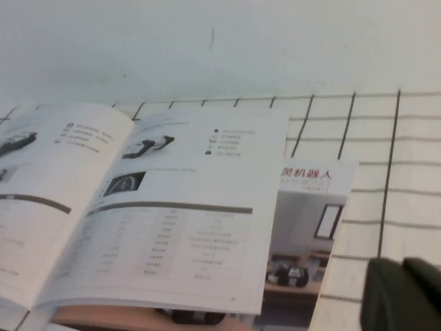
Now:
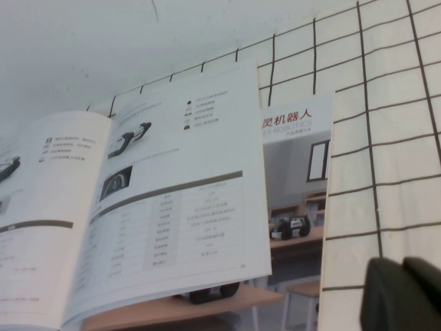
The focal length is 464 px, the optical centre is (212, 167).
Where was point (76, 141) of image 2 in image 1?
[95, 133]
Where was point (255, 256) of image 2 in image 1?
[247, 293]
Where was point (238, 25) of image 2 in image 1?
[281, 76]
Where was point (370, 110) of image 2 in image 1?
[389, 189]
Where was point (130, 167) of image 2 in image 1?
[143, 172]
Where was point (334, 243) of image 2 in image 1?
[328, 302]
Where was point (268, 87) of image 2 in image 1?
[295, 140]
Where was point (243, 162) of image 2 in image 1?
[255, 201]
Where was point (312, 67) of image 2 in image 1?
[342, 135]
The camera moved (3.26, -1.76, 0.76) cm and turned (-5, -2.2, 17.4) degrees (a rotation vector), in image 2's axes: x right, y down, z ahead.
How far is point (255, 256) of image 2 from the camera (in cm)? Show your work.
In image 1: (247, 293)
Lens distortion: small
Without the rotation = (247, 293) rotated by (5, 2.2, -17.4) degrees = (294, 233)
Disparity in x = 294 − 255 = 39 px
Pixels from centre = 294 − 212 = 82 px
Depth = (focal length × move right − pixels from centre × move ahead) / disparity = (464 × 3.26 − 82 × 0.76) / 39 = (1512.64 − 62.32) / 39 = 1450.32 / 39 = 37.2 cm
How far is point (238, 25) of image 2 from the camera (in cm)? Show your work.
In image 1: (281, 76)
Lens distortion: small
Without the rotation = (281, 76) rotated by (5, 2.2, -17.4) degrees = (263, 13)
Disparity in x = 263 − 238 = 25 px
Pixels from centre = 263 − 212 = 51 px
Depth = (focal length × move right − pixels from centre × move ahead) / disparity = (464 × 3.26 − 51 × 0.76) / 25 = (1512.64 − 38.76) / 25 = 1473.88 / 25 = 59.0 cm
